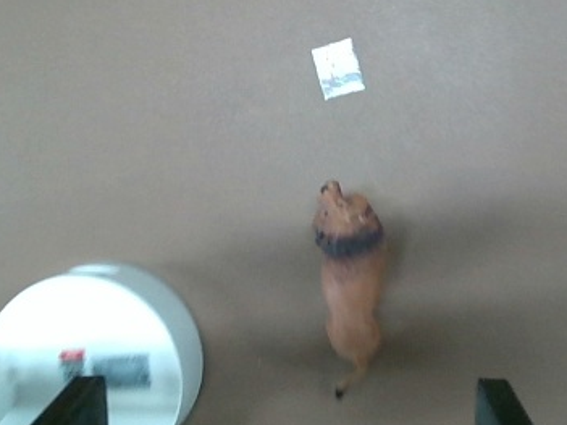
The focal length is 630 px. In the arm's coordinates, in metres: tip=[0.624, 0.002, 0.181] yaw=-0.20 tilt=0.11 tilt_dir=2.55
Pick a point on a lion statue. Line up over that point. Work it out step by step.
Lion statue: at (348, 278)
Going straight down, the gripper lands at: (343, 270)
Gap right in the image ≈ 0.002 m
Gap up in the image ≈ -0.005 m
Image right, in the arm's axes = (cos(yaw), sin(yaw)) = (cos(-0.20), sin(-0.20)) = (0.980, -0.199)
Image up, in the arm's axes = (-sin(yaw), cos(yaw)) = (0.199, 0.980)
Move = gap right × image right + gap up × image up = 0.002 × (0.980, -0.199) + (-0.005) × (0.199, 0.980) = (0.001, -0.005) m
Goal = tip + move = (0.624, 0.002) + (0.001, -0.005) = (0.625, -0.003) m
Distance to move = √(0.001² + (-0.005)²) = 0.005 m
Lined up already (within 0.02 m)? 0.005 < 0.02, so yes
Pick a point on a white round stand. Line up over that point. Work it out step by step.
White round stand: at (104, 361)
Going straight down, the gripper lands at: (343, 270)
Gap right in the image ≈ -0.136 m
Gap up in the image ≈ -0.057 m
Image right, in the arm's axes = (cos(yaw), sin(yaw)) = (cos(-0.20), sin(-0.20)) = (0.980, -0.199)
Image up, in the arm's axes = (-sin(yaw), cos(yaw)) = (0.199, 0.980)
Move = gap right × image right + gap up × image up = -0.136 × (0.980, -0.199) + (-0.057) × (0.199, 0.980) = (-0.145, -0.029) m
Goal = tip + move = (0.624, 0.002) + (-0.145, -0.029) = (0.479, -0.027) m
Distance to move = √((-0.145)² + (-0.029)²) = 0.148 m
Lined up already (within 0.02 m)? 0.148 ≥ 0.02, so no
